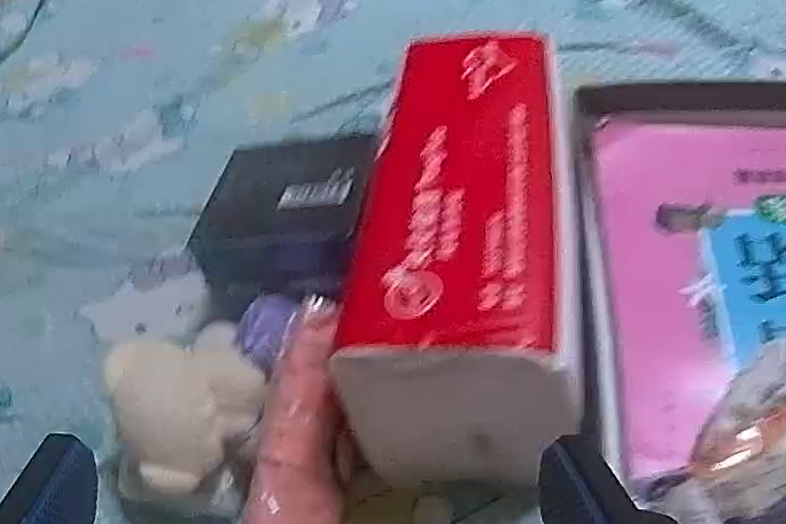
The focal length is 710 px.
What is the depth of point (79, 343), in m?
0.355
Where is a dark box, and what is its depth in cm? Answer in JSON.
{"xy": [287, 204], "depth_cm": 29.7}
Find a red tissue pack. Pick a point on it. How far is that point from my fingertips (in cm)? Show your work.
Where the fingertips would meet: pixel (330, 451), depth ≈ 12.9 cm
Red tissue pack: pixel (458, 260), depth ≈ 22.2 cm
Forward = object depth - fingertip depth = 22.2 - 12.9 = 9.3 cm
Right of the fingertips ≈ 4.1 cm
Down from the fingertips ≈ -3.5 cm
Distance = sqrt(forward^2 + right^2 + down^2) = sqrt(9.3^2 + 4.1^2 + (-3.5)^2) = 10.7 cm
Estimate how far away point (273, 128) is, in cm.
44.5
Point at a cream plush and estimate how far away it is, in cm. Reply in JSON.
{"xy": [176, 400], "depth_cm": 25.2}
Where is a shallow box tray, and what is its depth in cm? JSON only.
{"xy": [613, 111], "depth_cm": 34.0}
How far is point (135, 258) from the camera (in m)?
0.393
